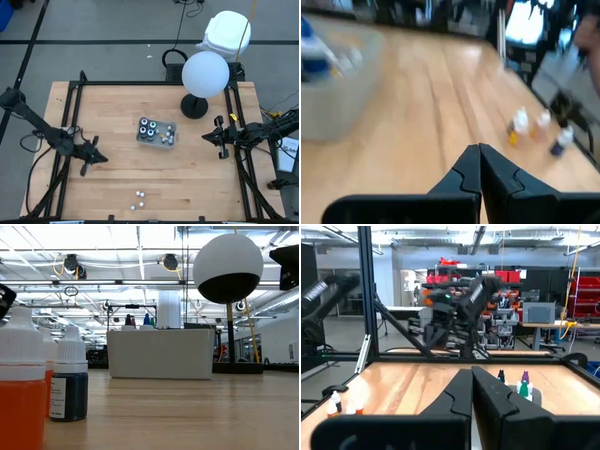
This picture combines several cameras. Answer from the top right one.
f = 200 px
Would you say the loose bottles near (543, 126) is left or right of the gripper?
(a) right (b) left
(a) right
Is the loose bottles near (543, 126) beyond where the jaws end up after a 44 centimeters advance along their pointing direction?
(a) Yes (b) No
(b) No
